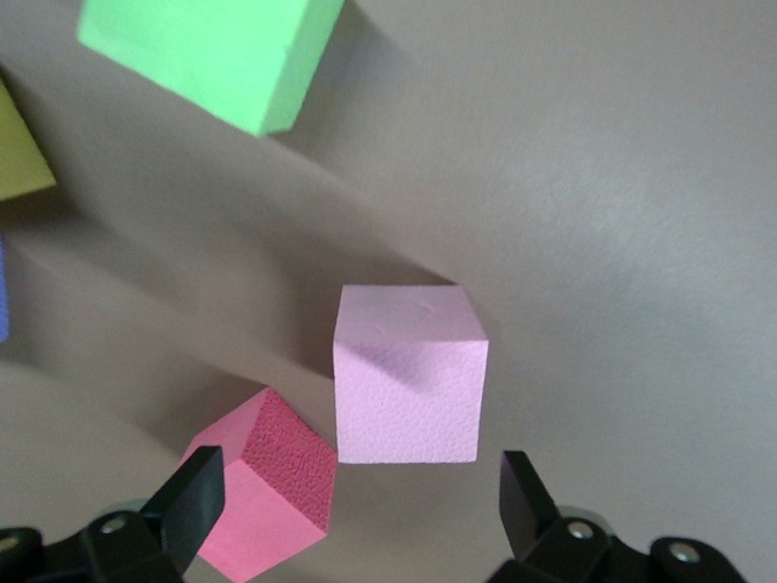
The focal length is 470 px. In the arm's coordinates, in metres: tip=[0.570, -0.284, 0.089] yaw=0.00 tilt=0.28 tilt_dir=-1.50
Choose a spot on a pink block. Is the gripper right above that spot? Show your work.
Pink block: pixel (412, 375)
Going straight down, the gripper lands at: (365, 420)
Offset right in the image ~ 0.019 m
Offset up in the image ~ 0.021 m
Image right, in the arm's axes = (cos(yaw), sin(yaw)) = (cos(0.00), sin(0.00)) = (1.000, 0.000)
Image up, in the arm's axes = (-sin(yaw), cos(yaw)) = (0.000, 1.000)
Move = offset right * image right + offset up * image up = 0.019 * (1.000, 0.000) + 0.021 * (0.000, 1.000) = (0.019, 0.021) m
Target = tip + move = (0.570, -0.284) + (0.019, 0.021) = (0.589, -0.263) m
Distance to move = sqrt(0.019**2 + 0.021**2) = 0.028 m
Lined up (within 0.02 m)? 0.028 >= 0.02, so no
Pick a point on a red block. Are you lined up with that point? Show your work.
Red block: pixel (261, 498)
Going straight down, the gripper lands at: (365, 420)
Offset right in the image ~ -0.051 m
Offset up in the image ~ -0.047 m
Image right, in the arm's axes = (cos(yaw), sin(yaw)) = (cos(0.00), sin(0.00)) = (1.000, 0.000)
Image up, in the arm's axes = (-sin(yaw), cos(yaw)) = (0.000, 1.000)
Move = offset right * image right + offset up * image up = -0.051 * (1.000, 0.000) + (-0.047) * (0.000, 1.000) = (-0.051, -0.047) m
Target = tip + move = (0.570, -0.284) + (-0.051, -0.047) = (0.519, -0.331) m
Distance to move = sqrt((-0.051)**2 + (-0.047)**2) = 0.069 m
Lined up (within 0.02 m)? 0.069 >= 0.02, so no
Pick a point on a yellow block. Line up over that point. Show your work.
Yellow block: pixel (18, 153)
Going straight down, the gripper lands at: (365, 420)
Offset right in the image ~ -0.148 m
Offset up in the image ~ 0.105 m
Image right, in the arm's axes = (cos(yaw), sin(yaw)) = (cos(0.00), sin(0.00)) = (1.000, 0.000)
Image up, in the arm's axes = (-sin(yaw), cos(yaw)) = (0.000, 1.000)
Move = offset right * image right + offset up * image up = -0.148 * (1.000, 0.000) + 0.105 * (0.000, 1.000) = (-0.148, 0.105) m
Target = tip + move = (0.570, -0.284) + (-0.148, 0.105) = (0.422, -0.179) m
Distance to move = sqrt((-0.148)**2 + 0.105**2) = 0.181 m
Already lined up (within 0.02 m)? 0.181 >= 0.02, so no
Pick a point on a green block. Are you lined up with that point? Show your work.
Green block: pixel (208, 55)
Going straight down, the gripper lands at: (365, 420)
Offset right in the image ~ -0.045 m
Offset up in the image ~ 0.136 m
Image right, in the arm's axes = (cos(yaw), sin(yaw)) = (cos(0.00), sin(0.00)) = (1.000, 0.000)
Image up, in the arm's axes = (-sin(yaw), cos(yaw)) = (0.000, 1.000)
Move = offset right * image right + offset up * image up = -0.045 * (1.000, 0.000) + 0.136 * (0.000, 1.000) = (-0.045, 0.136) m
Target = tip + move = (0.570, -0.284) + (-0.045, 0.136) = (0.525, -0.148) m
Distance to move = sqrt((-0.045)**2 + 0.136**2) = 0.143 m
Lined up (within 0.02 m)? 0.143 >= 0.02, so no
